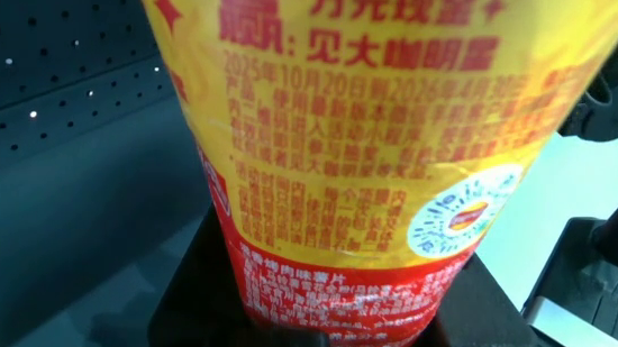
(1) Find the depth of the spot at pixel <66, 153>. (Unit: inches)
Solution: 12.1 in
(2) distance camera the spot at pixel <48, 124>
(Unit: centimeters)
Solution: 29.9 cm
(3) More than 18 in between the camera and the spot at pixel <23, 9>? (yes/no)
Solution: no
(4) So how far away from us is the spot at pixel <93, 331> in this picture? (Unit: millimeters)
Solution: 224 mm
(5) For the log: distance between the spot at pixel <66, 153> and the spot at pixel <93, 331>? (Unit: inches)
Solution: 6.4 in
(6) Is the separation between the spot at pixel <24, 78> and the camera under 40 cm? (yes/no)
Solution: yes
